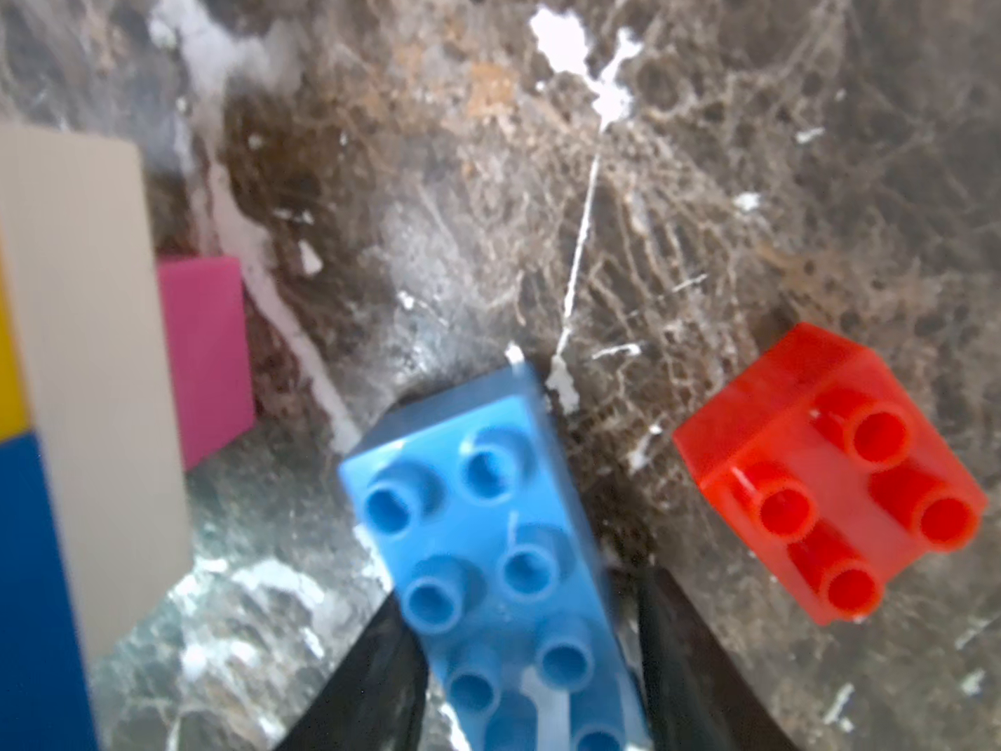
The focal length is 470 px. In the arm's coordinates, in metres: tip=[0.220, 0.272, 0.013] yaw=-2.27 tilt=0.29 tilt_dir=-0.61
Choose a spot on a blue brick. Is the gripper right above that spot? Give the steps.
Blue brick: at (462, 495)
Going straight down, the gripper lands at: (536, 598)
Offset right in the image ≈ -0.012 m
Offset up in the image ≈ 0.031 m
Image right, in the arm's axes = (cos(yaw), sin(yaw)) = (cos(-2.27), sin(-2.27)) = (-0.644, -0.765)
Image up, in the arm's axes = (-sin(yaw), cos(yaw)) = (0.765, -0.644)
Move = offset right · image right + offset up · image up = -0.012 · (-0.644, -0.765) + 0.031 · (0.765, -0.644) = (0.031, -0.011) m
Goal = tip + move = (0.220, 0.272) + (0.031, -0.011) = (0.251, 0.261) m
Length of the move = √(0.031² + (-0.011)²) = 0.033 m
Lined up (within 0.02 m)? 0.033 ≥ 0.02, so no
